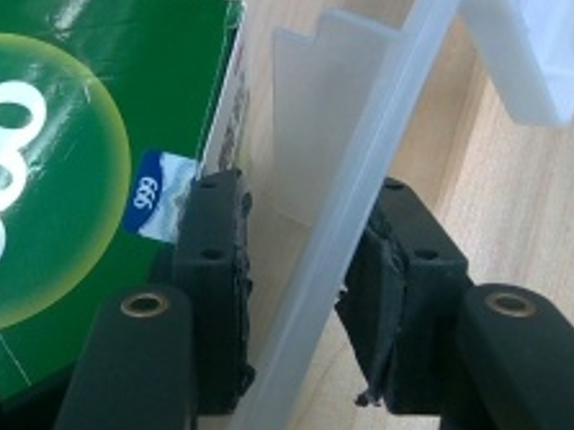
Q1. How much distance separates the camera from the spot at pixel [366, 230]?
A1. Around 88mm

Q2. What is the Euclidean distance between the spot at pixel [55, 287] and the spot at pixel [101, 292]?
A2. Around 8mm

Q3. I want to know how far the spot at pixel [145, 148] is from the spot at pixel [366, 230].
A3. Around 41mm

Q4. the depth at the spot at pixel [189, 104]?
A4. Around 101mm

